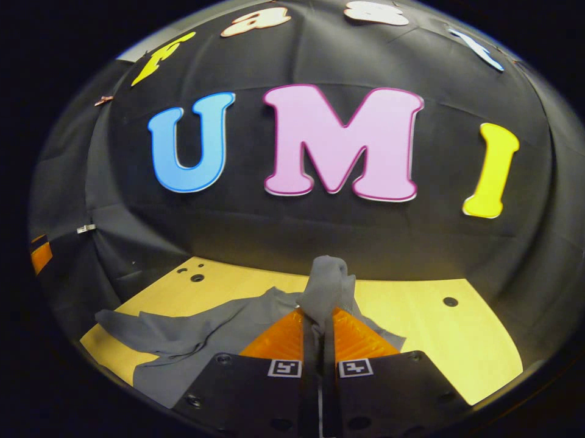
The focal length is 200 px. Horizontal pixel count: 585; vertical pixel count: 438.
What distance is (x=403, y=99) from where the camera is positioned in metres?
0.301

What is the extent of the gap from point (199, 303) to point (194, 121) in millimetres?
580

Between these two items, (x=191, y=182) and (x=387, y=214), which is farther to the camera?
(x=191, y=182)

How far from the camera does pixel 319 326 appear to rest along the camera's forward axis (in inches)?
4.17

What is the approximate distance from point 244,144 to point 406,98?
0.395 metres

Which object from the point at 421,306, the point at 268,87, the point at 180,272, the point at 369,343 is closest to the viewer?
the point at 369,343

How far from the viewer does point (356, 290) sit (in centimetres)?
53.6

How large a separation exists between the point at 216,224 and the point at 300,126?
15.96 inches

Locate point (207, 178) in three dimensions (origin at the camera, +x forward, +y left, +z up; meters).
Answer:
(0.486, 0.232, 0.124)

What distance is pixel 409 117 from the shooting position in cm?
31.7

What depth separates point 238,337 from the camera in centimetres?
36.6

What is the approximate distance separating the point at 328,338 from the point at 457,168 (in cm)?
49.5

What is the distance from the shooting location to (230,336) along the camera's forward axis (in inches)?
14.52

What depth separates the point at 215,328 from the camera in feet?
1.256

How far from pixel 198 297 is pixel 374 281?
0.568 metres

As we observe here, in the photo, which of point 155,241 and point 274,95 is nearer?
point 274,95

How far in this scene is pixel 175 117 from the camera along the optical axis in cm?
41.2

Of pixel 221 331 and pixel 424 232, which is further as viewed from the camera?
pixel 424 232

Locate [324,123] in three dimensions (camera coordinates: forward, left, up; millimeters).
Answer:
(371, -63, 235)

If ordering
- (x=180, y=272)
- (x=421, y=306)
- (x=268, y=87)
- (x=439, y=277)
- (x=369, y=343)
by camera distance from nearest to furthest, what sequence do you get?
(x=369, y=343) → (x=268, y=87) → (x=421, y=306) → (x=439, y=277) → (x=180, y=272)

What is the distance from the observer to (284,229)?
0.534 metres

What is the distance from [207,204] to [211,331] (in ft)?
1.306

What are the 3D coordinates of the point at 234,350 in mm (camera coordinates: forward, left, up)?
(321, 138, -321)
